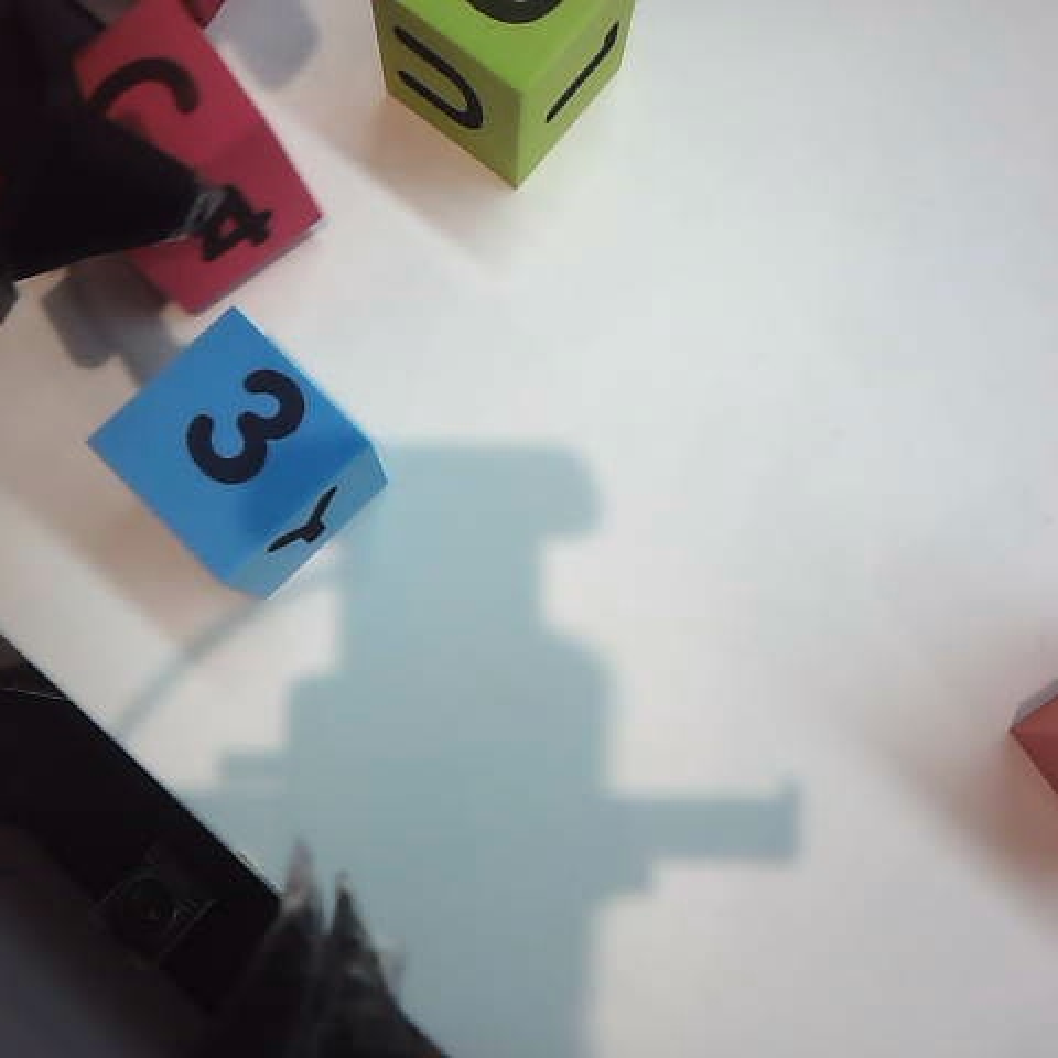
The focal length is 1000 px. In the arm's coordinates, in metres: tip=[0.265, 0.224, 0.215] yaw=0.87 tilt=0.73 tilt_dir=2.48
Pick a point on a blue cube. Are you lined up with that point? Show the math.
Blue cube: pixel (232, 446)
Where the gripper would land if it went straight down: (420, 778)
Offset right in the picture ≈ -0.045 m
Offset up in the picture ≈ 0.081 m
Picture right, in the arm's axes = (cos(yaw), sin(yaw)) = (cos(0.87), sin(0.87)) = (0.645, 0.764)
Picture up, in the arm's axes = (-sin(yaw), cos(yaw)) = (-0.764, 0.645)
Move = offset right × picture right + offset up × picture up = -0.045 × (0.645, 0.764) + 0.081 × (-0.764, 0.645) = (-0.091, 0.018) m
New position = tip + move = (0.265, 0.224) + (-0.091, 0.018) = (0.174, 0.242) m
Distance to move = √((-0.091)² + 0.018²) = 0.093 m
Lined up (within 0.02 m)? 0.093 ≥ 0.02, so no
